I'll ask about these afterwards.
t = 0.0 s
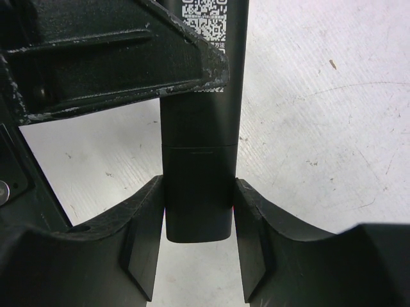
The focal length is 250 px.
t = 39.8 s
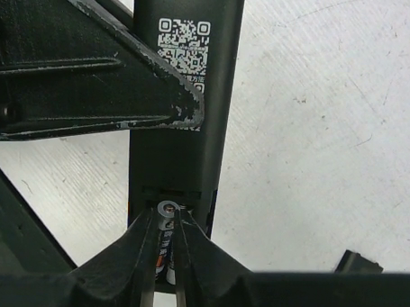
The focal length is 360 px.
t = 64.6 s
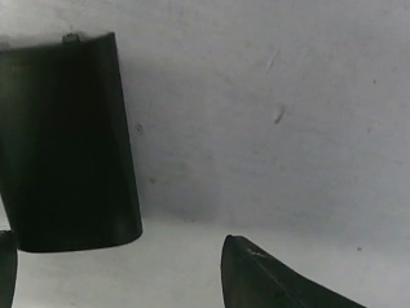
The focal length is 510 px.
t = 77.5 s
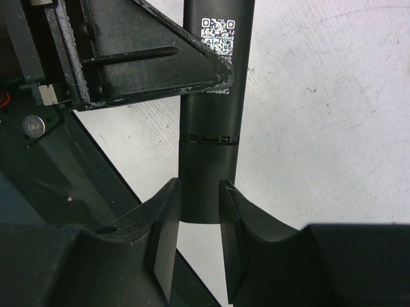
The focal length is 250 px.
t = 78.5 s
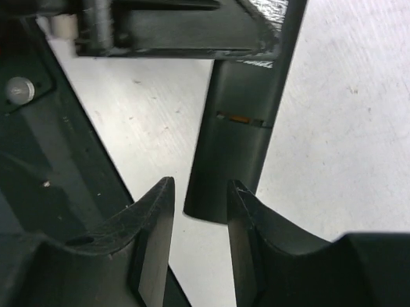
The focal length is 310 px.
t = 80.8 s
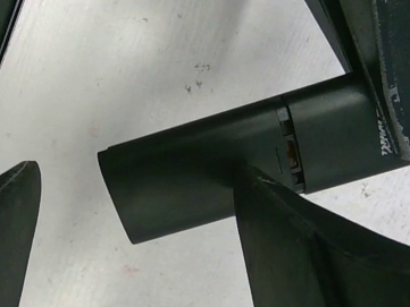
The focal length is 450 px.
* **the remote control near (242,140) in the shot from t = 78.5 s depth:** 6.4 in
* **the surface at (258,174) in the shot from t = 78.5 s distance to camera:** 6.8 in
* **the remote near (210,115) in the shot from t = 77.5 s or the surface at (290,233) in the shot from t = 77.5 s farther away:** The remote near (210,115) in the shot from t = 77.5 s
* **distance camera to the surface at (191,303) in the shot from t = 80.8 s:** 13.0 in
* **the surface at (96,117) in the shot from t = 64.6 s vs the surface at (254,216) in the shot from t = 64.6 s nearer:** The surface at (96,117) in the shot from t = 64.6 s
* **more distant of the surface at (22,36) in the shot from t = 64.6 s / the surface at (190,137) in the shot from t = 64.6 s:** The surface at (190,137) in the shot from t = 64.6 s
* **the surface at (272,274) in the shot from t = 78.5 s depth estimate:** 2.4 in
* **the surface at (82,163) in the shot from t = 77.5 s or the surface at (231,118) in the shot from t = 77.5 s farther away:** The surface at (82,163) in the shot from t = 77.5 s
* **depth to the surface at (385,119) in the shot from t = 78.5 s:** 12.5 in
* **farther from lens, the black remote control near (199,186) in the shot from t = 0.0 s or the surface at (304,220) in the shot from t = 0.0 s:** The surface at (304,220) in the shot from t = 0.0 s
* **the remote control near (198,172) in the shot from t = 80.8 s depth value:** 5.9 in
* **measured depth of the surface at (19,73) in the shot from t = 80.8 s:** 10.1 in
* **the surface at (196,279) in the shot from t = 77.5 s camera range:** 14.6 in
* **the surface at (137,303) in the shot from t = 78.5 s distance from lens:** 3.0 in
